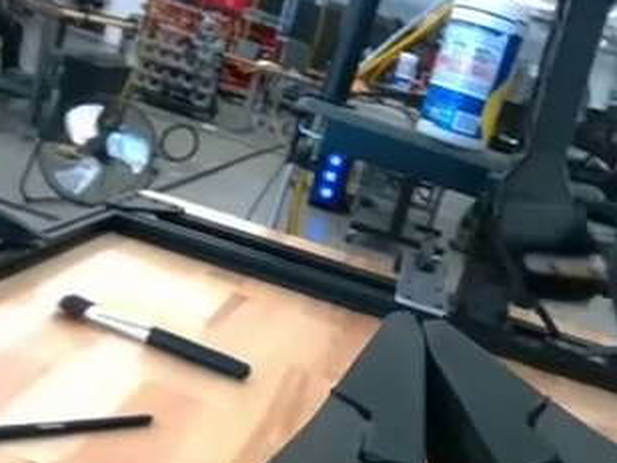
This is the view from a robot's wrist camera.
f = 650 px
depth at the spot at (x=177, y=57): 4669 mm
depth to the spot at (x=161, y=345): 439 mm
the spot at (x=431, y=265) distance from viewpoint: 713 mm
